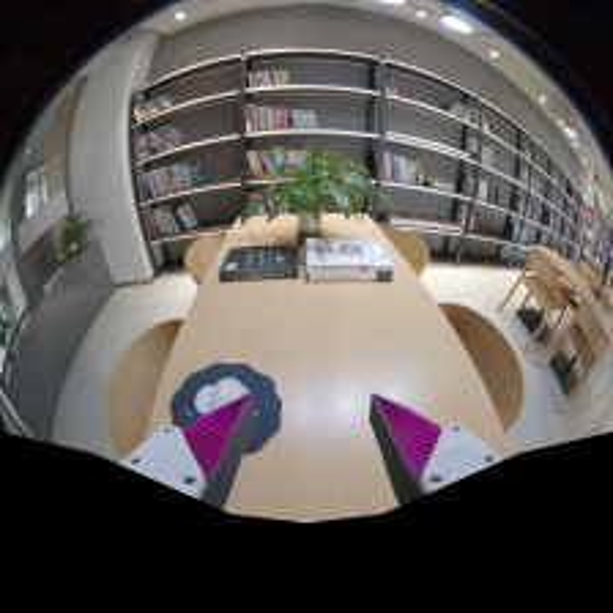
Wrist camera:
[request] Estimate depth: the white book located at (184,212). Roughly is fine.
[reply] approximately 1948 millimeters
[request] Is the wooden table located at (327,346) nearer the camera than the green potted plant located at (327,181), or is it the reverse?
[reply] the wooden table
